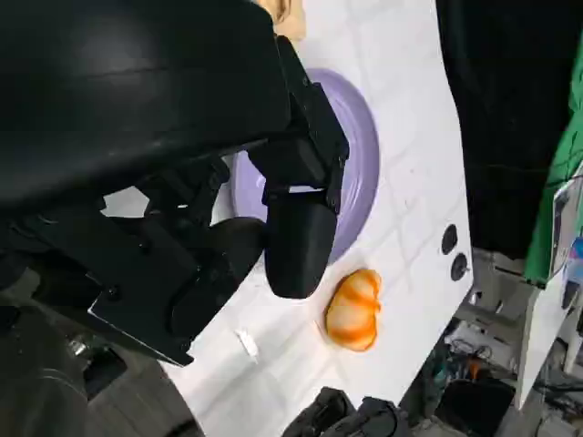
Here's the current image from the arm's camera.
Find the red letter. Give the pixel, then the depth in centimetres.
This photo doesn't show any red letter.
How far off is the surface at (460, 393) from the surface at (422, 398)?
~113.1 centimeters
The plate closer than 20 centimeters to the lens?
no
